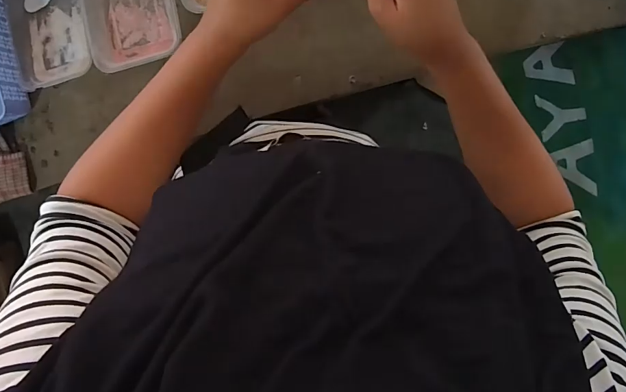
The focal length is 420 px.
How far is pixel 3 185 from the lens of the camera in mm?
478

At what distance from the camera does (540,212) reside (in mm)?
347

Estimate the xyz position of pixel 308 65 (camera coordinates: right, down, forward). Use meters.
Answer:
(-0.002, -0.172, 0.542)

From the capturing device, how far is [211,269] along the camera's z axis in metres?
0.197

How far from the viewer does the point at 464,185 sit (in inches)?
9.82

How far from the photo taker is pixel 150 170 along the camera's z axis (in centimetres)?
34.9

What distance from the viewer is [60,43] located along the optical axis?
478 millimetres

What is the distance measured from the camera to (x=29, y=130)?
49.2 cm

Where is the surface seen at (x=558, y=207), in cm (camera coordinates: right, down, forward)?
(23.4, 1.2, 34.8)

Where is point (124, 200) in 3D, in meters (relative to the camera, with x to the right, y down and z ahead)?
(-0.162, 0.005, 0.339)

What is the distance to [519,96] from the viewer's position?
1.181m

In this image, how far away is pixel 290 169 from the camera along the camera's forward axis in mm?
241
